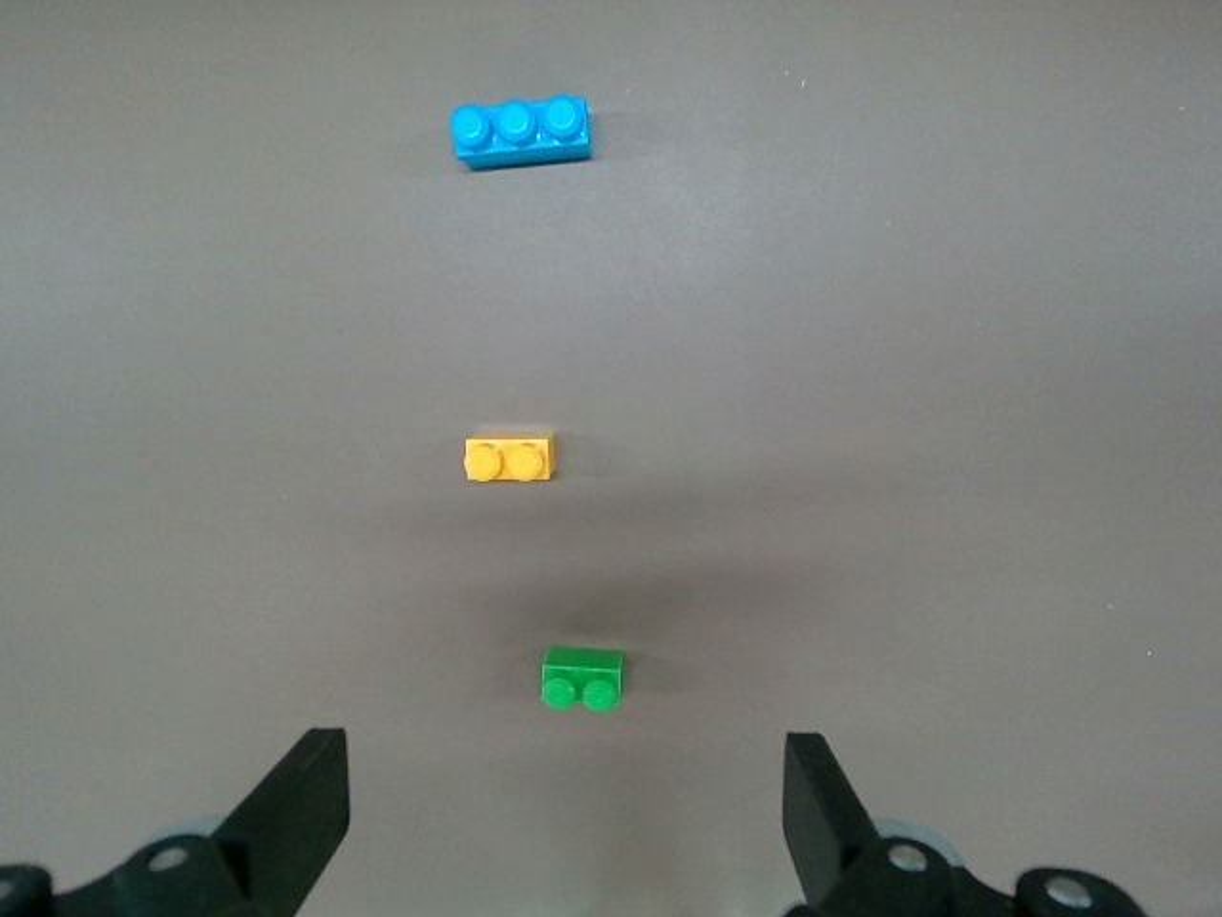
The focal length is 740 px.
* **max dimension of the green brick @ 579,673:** 6.3 centimeters.
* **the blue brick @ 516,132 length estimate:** 9.4 centimeters.
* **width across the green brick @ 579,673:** 4.3 centimeters.
